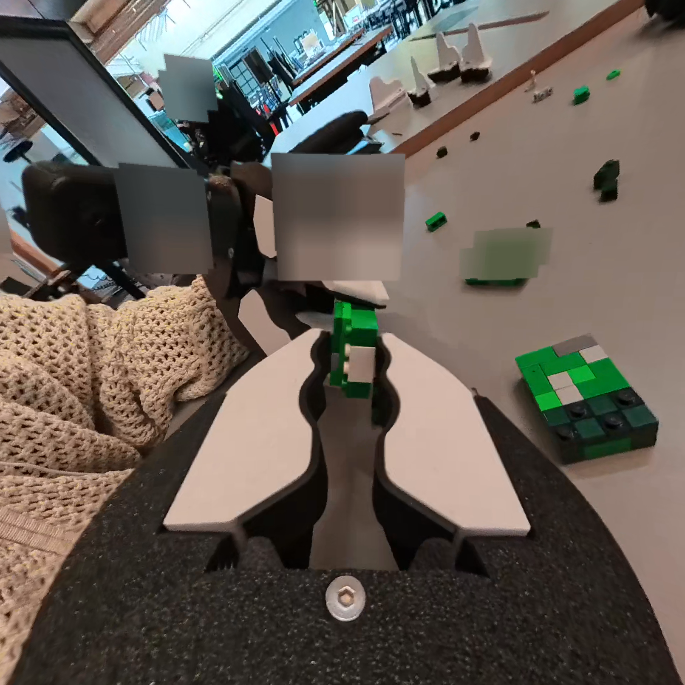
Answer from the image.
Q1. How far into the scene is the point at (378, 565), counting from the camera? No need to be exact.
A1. 15 cm.

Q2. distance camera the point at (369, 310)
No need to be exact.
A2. 14 cm.

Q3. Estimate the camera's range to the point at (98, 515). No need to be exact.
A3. 6 cm.

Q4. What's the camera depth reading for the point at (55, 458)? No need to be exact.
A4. 26 cm.

